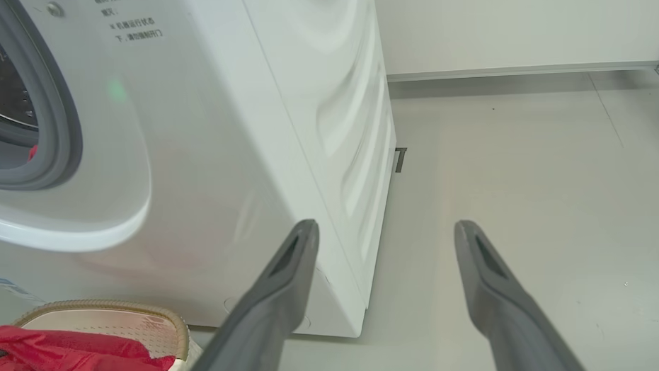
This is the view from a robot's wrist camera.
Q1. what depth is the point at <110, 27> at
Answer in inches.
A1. 8.2in

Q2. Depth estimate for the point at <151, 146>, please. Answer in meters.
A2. 0.267m

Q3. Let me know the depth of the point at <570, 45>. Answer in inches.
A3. 28.5in

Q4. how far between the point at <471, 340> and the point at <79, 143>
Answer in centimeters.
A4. 49.5cm

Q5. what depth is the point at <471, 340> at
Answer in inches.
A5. 17.6in

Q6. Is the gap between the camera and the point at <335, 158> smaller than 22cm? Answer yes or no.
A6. No

